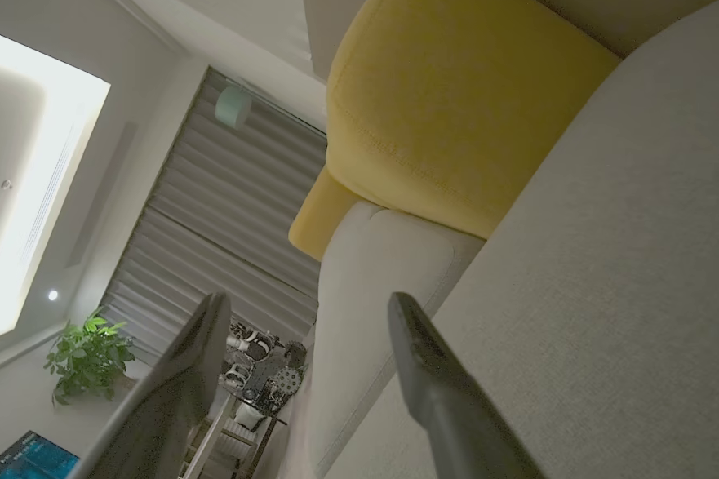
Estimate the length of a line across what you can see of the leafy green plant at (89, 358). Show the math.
Real size: about 68.1 cm
Edges: (49, 370), (129, 347)
Apparent size = sqrt((129 - 49)^2 + (370 - 347)^2) = 83 px
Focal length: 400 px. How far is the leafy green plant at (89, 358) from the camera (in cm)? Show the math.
Depth = focal length * real size / apparent size = 400 * 68.1 / 83 = 328.2 cm
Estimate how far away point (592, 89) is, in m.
0.558
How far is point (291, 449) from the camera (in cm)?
232.9
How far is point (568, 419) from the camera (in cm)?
24.4
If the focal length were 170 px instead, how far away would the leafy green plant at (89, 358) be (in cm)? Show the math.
Depth = focal length * real size / apparent size = 170 * 68.1 / 83 = 139.5 cm
